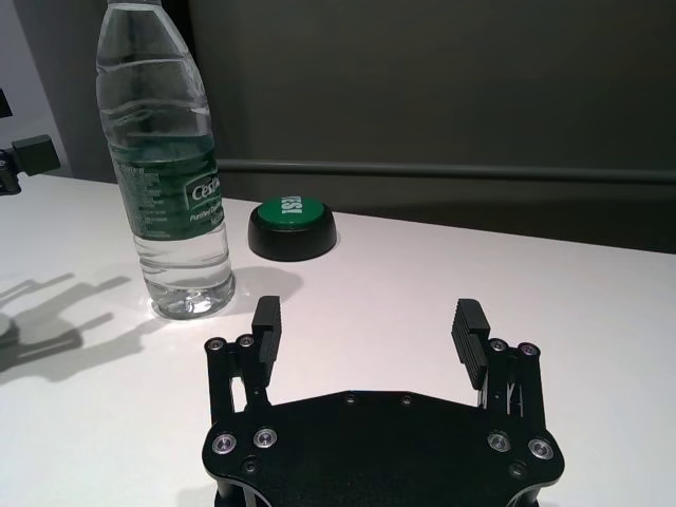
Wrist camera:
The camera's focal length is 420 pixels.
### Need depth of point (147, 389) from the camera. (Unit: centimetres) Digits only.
25.1

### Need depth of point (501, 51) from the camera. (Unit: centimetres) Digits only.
79.0

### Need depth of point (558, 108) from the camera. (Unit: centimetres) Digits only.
82.9

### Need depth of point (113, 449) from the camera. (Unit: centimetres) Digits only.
21.6

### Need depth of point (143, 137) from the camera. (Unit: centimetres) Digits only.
23.8

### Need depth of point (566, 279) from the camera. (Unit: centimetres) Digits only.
36.1

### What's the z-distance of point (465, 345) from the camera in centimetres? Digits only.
15.7

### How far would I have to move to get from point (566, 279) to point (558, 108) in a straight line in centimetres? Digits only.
61.5

